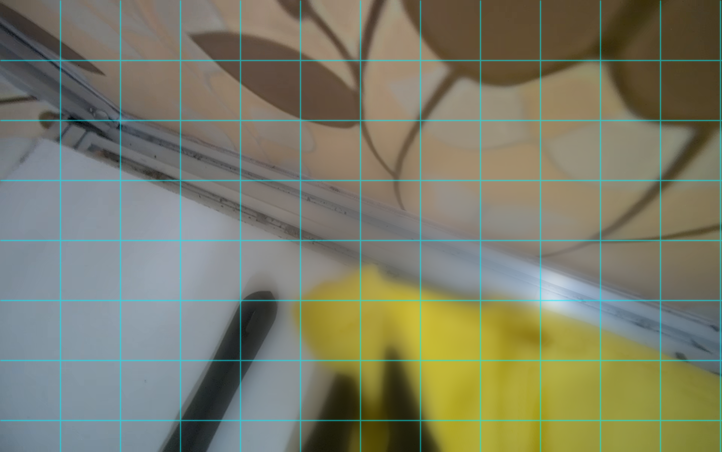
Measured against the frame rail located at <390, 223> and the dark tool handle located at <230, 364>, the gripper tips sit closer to the dark tool handle.
